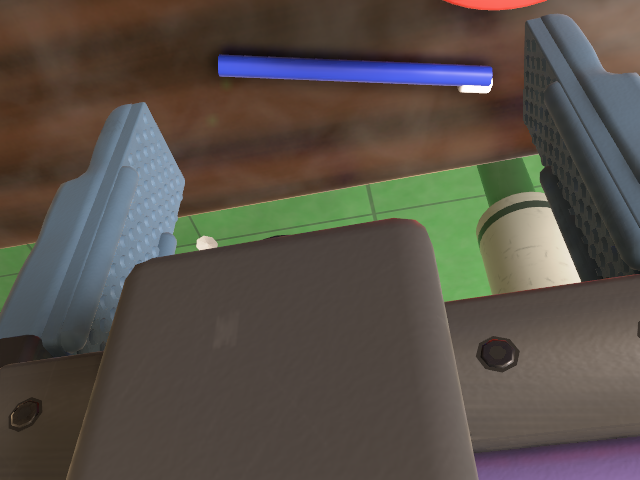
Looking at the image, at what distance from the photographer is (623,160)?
3.89 inches

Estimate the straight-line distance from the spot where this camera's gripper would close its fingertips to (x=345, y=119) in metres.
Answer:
0.16

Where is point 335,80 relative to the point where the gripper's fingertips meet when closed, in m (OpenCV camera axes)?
(0.003, -0.042, 0.128)

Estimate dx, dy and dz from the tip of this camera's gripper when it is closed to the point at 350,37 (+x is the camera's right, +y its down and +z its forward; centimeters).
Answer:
(1.0, -6.0, 12.1)

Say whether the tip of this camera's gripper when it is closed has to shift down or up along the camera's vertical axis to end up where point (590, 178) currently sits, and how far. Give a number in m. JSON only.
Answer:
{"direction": "down", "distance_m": 0.024}

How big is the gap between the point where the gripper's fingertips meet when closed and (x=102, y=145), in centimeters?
5.9

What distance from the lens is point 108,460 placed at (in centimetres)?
4.5

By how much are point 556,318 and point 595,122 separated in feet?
0.17

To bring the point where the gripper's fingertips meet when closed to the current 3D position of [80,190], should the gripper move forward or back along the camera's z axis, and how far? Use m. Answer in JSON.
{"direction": "back", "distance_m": 0.026}

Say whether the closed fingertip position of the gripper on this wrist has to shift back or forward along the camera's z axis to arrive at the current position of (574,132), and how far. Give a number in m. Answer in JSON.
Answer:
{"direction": "back", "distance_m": 0.047}

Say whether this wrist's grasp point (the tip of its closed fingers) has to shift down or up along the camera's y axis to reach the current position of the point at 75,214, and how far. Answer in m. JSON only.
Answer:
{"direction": "down", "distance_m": 0.029}

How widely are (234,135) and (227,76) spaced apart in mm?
41

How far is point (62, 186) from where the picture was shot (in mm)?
132

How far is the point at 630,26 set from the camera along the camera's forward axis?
0.893 feet

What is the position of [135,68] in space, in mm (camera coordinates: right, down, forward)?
(-90, -84, 287)

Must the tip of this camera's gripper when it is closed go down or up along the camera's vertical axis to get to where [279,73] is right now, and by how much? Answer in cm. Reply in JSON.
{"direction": "up", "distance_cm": 4.4}

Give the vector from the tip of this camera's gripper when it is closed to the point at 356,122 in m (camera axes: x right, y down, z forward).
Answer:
(0.015, -0.027, 0.155)

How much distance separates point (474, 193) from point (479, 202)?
0.104 feet

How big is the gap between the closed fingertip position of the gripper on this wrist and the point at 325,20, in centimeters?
13.3

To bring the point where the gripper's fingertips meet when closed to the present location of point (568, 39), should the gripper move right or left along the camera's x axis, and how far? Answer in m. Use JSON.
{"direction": "right", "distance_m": 0.049}
